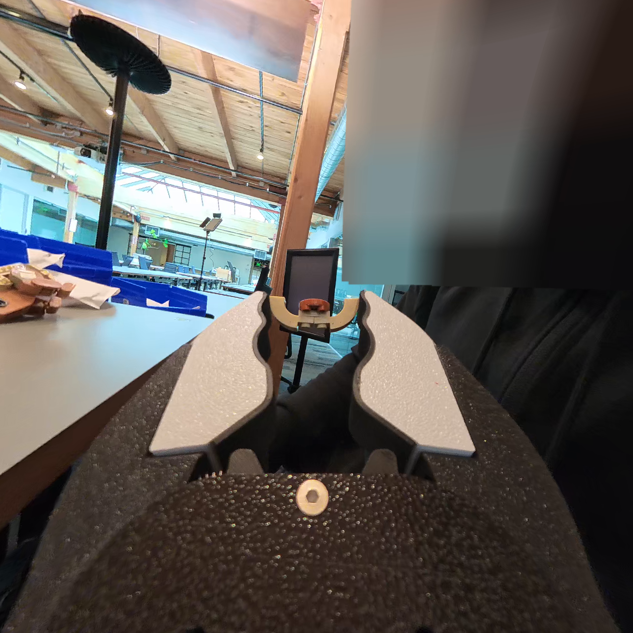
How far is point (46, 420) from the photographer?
0.167 metres

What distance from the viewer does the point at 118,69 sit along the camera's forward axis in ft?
4.339

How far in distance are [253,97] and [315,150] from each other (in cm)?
236.8

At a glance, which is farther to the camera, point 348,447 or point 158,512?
point 348,447

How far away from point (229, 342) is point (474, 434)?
0.076 m

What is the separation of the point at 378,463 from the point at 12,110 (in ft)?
25.396

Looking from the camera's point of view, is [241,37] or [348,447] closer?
[348,447]

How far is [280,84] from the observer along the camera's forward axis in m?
3.326

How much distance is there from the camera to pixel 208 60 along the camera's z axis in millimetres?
3047

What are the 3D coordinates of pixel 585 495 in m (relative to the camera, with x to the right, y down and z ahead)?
(0.130, 0.086, 0.128)

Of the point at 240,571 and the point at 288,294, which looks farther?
the point at 288,294

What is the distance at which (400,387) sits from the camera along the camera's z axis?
0.076 meters

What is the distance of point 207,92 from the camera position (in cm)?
335.5

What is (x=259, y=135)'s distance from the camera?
181.19 inches

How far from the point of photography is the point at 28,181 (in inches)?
196.55

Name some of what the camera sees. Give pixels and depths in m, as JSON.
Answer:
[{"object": "wooden post", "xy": [308, 171], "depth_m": 1.739}, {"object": "stand", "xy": [310, 274], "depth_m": 0.929}, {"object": "grey table", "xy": [68, 359], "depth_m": 0.261}, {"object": "small brick assembly", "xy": [313, 316], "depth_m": 0.135}]

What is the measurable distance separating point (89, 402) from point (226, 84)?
4682 mm

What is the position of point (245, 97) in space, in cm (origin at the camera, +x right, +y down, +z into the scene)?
(-99.2, -305.4, 370.7)
